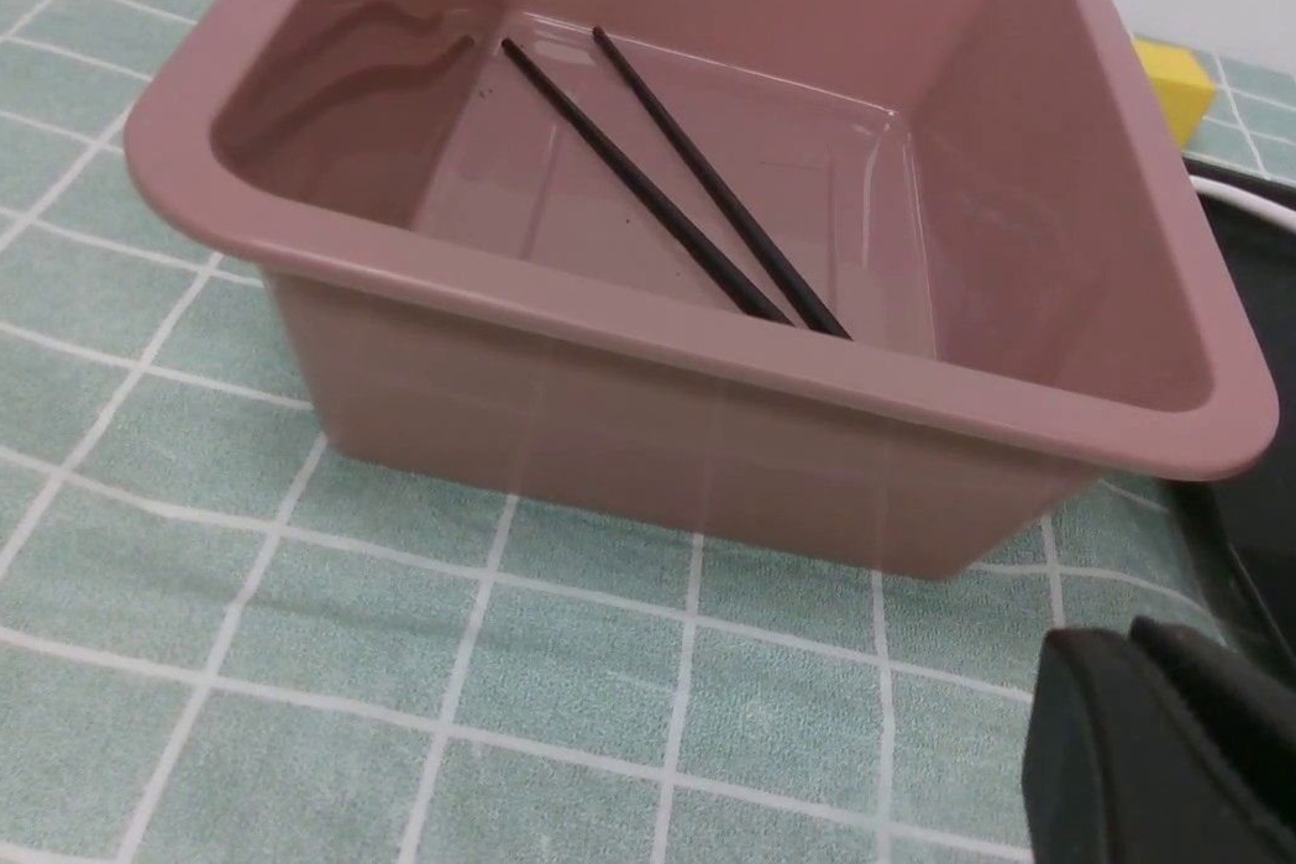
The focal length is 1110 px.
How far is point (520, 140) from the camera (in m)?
0.382
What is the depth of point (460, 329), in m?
0.207
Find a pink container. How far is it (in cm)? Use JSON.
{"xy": [686, 382], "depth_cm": 21.0}
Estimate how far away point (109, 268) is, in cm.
29.2
